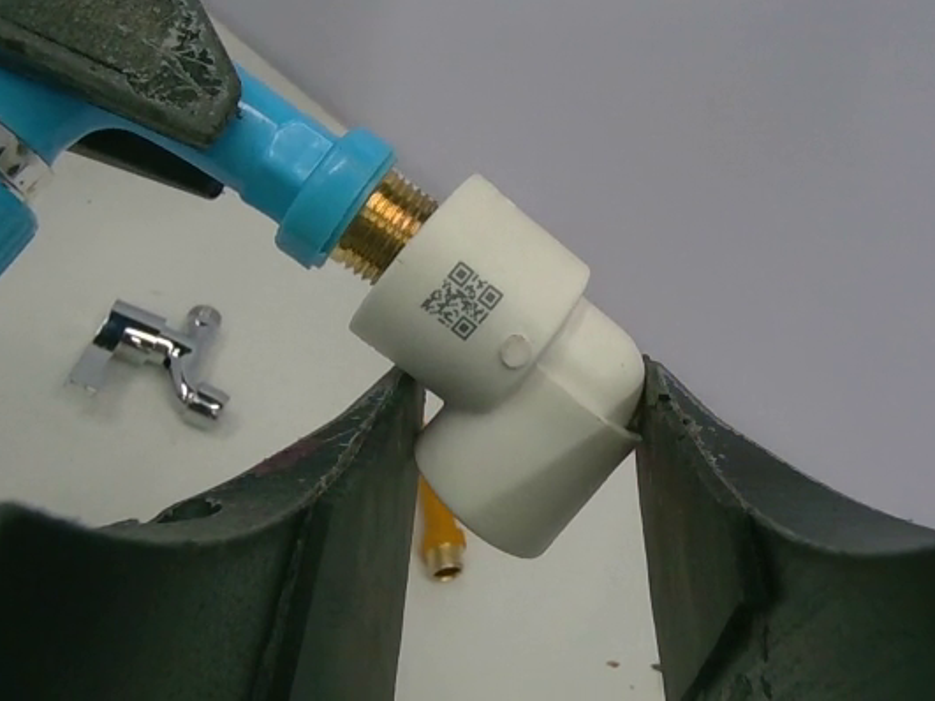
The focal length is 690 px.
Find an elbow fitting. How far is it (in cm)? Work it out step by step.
Location: (525, 428)
Edge pixels: (385, 273), (611, 469)
Size in the image = sqrt((611 - 385)^2 + (469 - 273)^2) = 299 px
Physical size ≈ 5.4 cm
Distance = focal length * physical size / size in the image = 690 * 5.4 / 299 = 12.5 cm
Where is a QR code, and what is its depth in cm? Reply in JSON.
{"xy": [463, 300], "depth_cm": 11.5}
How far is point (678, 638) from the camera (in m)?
0.098
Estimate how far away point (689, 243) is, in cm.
65.6
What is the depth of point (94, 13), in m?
0.100
